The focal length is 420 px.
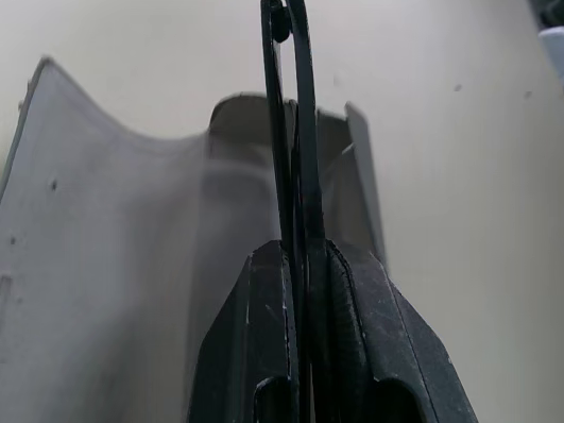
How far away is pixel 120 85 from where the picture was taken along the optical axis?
0.161 metres

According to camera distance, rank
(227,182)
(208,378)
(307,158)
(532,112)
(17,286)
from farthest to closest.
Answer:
(532,112), (227,182), (17,286), (307,158), (208,378)

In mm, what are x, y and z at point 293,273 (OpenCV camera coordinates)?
(2, 12, 80)

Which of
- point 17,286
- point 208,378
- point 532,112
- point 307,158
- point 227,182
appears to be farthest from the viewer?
point 532,112

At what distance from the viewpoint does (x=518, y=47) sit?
0.223 meters

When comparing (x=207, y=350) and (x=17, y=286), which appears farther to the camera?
(x=17, y=286)

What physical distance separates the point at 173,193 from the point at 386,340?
10.6 cm

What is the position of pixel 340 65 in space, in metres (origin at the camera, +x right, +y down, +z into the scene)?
(0.026, -0.066, 0.189)

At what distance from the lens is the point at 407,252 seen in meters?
0.153

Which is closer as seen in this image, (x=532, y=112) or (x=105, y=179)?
(x=105, y=179)

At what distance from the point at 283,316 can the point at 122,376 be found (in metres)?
0.075

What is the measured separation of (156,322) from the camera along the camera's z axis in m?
0.128

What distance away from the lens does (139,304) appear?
129mm

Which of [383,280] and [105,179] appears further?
[105,179]

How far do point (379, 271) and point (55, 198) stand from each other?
0.112 m

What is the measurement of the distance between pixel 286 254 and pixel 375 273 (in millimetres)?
19

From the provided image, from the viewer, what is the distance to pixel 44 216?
0.133 m

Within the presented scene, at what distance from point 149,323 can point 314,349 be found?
7.6 centimetres

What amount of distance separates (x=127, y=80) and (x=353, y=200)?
10.0 centimetres

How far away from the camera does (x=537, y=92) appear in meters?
0.211

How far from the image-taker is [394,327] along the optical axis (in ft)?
0.212

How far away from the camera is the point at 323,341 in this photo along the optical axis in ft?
0.225

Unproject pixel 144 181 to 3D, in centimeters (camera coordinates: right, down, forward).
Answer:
(-4.9, -1.1, 14.9)
